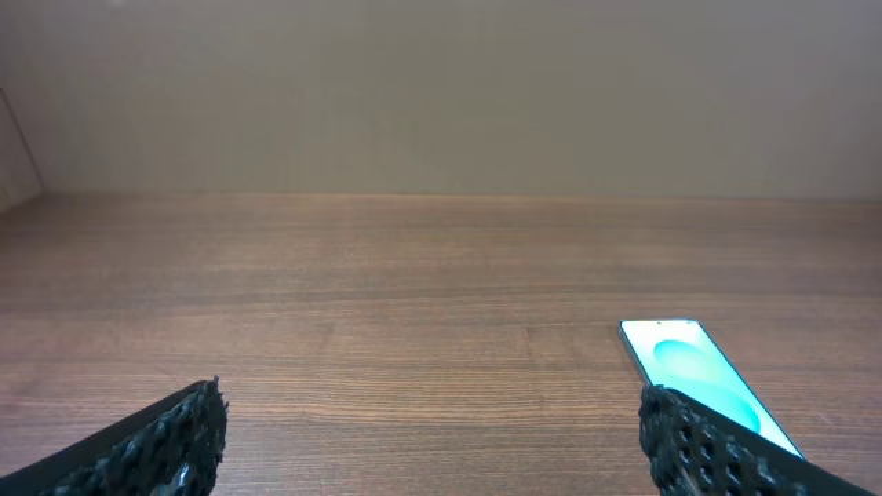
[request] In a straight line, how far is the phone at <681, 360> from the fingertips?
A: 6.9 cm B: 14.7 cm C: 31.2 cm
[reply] C
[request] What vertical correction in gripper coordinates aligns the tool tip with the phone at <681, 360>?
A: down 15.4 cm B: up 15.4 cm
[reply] A
